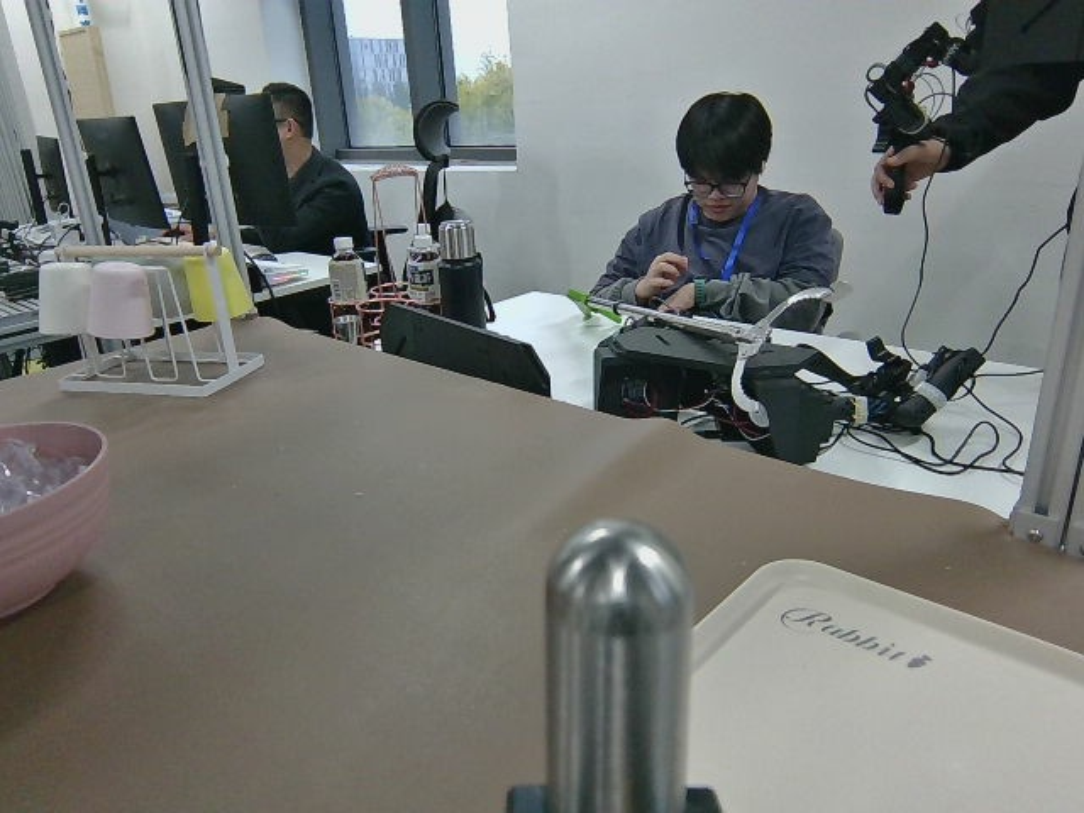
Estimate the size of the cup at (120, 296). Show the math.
Physical size ≈ 9.2 cm
Endpoints: (120, 261), (120, 337)
Size in the image = 337 − 261 = 76 px
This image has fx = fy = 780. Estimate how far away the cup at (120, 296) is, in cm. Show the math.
Distance from the camera = focal length × physical size / size in the image = 780 × 9.2 / 76 = 94.4 cm
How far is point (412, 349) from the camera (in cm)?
115.3
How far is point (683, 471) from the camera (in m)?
0.708
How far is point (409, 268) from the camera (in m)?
1.358
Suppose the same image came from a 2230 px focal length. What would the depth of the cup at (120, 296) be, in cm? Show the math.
Distance from the camera = focal length × physical size / size in the image = 2230 × 9.2 / 76 = 269.9 cm
